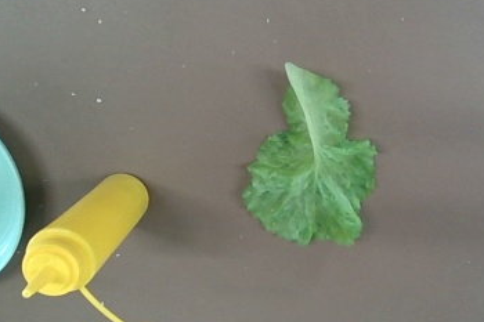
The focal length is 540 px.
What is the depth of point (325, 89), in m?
0.449
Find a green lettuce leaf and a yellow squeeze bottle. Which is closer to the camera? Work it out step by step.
Green lettuce leaf: at (311, 173), depth ~ 46.7 cm
Yellow squeeze bottle: at (65, 253), depth ~ 34.8 cm
Comparison: 34.8 < 46.7
Closer: yellow squeeze bottle
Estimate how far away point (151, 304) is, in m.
0.526
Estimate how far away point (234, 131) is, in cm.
47.7
